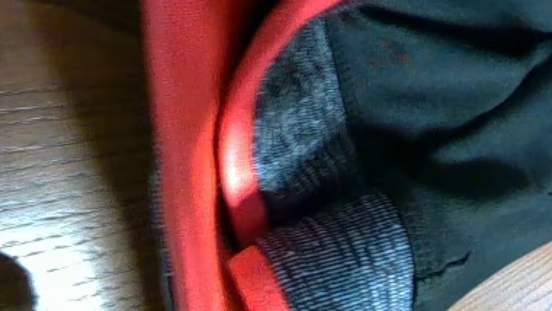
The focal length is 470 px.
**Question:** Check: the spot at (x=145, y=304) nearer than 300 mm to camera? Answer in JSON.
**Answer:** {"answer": true}

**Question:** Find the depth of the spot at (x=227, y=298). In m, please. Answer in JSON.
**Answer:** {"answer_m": 0.101}

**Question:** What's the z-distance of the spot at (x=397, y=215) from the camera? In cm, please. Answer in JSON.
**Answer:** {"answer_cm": 11.9}

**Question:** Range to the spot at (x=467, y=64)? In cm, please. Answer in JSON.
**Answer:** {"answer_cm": 15.1}

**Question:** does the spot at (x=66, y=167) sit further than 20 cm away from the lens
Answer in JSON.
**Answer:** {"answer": false}

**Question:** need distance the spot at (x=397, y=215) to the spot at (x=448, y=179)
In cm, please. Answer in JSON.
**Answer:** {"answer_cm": 2.9}

